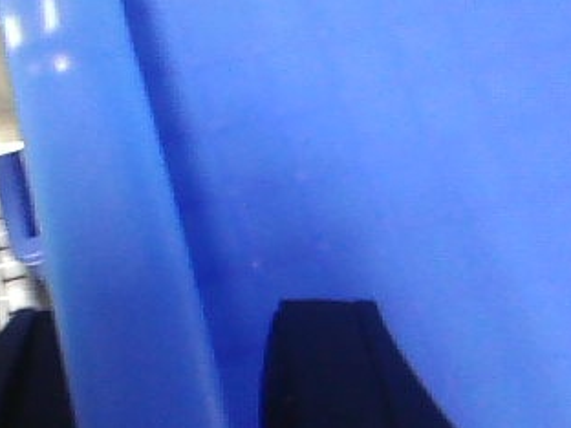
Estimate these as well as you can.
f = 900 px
[request] Quick one: depth of the spot at (403, 282)? [cm] No need to be exact. Format: JSON
[reply] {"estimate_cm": 26}
[request] Depth reading at the blue bin at (438, 70)? [cm] No need to be exact. Format: JSON
[reply] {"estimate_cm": 28}
[request] depth of the spot at (28, 366)
[cm] No need to be exact. Format: JSON
[reply] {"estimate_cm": 10}
[request] How far does the spot at (70, 203) lie from the point of view of this shot? [cm] No need to be exact. Format: JSON
[reply] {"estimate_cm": 11}
[request] Identify whichever of the spot at (123, 39) and the spot at (220, 55) lies farther from the camera. Format: JSON
[reply] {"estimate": "spot at (220, 55)"}
